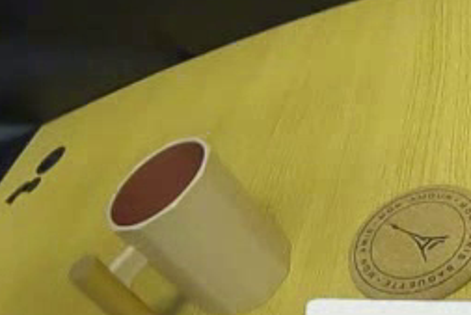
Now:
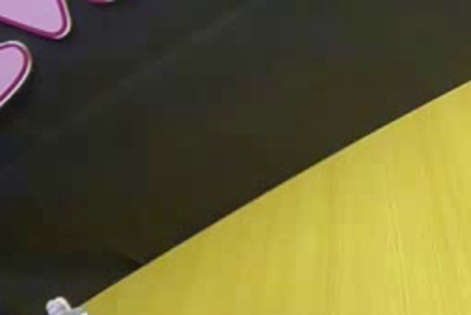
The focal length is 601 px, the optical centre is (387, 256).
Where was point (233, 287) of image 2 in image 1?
[308, 95]
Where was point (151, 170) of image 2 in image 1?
out of view
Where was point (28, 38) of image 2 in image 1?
out of view
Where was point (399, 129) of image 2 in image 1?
out of view
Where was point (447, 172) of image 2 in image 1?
out of view
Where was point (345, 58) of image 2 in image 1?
out of view
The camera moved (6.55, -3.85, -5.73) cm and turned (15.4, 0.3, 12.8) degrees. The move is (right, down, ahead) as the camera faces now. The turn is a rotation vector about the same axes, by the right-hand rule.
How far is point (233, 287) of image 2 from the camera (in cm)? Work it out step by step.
Match in image 1: (308, 95)
Lens distortion: too large to triangulate
Depth by eye ~ 61.6 cm
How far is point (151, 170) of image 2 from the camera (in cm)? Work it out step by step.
Match in image 1: out of view, so can't triangulate
Depth by eye ~ 70.5 cm
